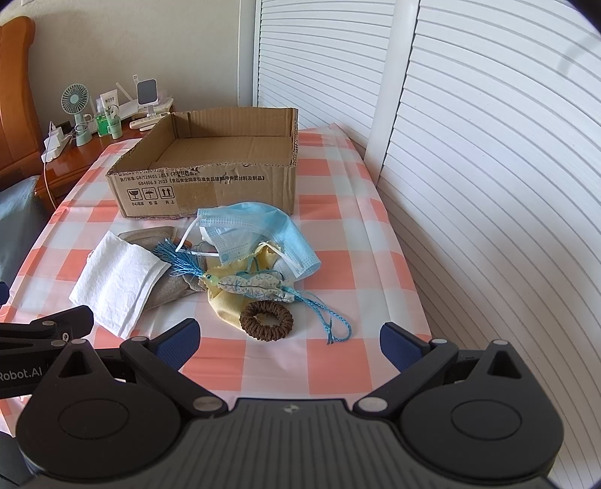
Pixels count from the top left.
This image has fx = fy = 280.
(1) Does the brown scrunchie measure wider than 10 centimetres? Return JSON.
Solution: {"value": false}
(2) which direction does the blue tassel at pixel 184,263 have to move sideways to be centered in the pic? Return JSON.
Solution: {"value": "right"}
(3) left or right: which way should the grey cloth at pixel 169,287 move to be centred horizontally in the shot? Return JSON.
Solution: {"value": "right"}
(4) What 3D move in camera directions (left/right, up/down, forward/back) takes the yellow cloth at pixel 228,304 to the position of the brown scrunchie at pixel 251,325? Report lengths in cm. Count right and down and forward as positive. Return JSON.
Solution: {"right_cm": 2.5, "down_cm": 1.5, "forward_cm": -1.9}
